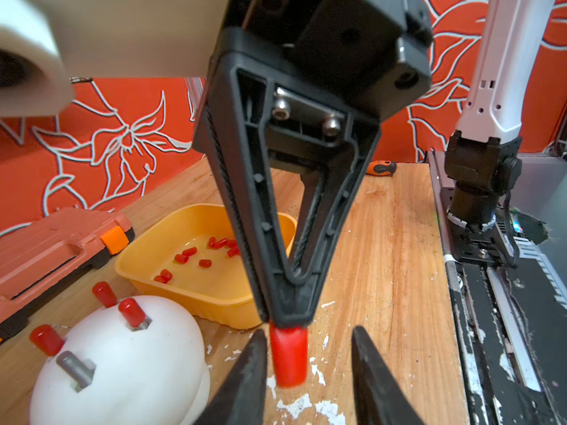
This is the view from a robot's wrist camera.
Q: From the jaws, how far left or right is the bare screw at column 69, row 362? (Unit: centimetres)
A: To line the gripper up with the bare screw at column 69, row 362, it needs to move 14.9 centimetres to the left.
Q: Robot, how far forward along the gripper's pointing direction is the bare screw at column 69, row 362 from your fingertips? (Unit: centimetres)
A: The forward offset of the bare screw at column 69, row 362 from the gripper's fingertips along the approach axis is 3.1 centimetres.
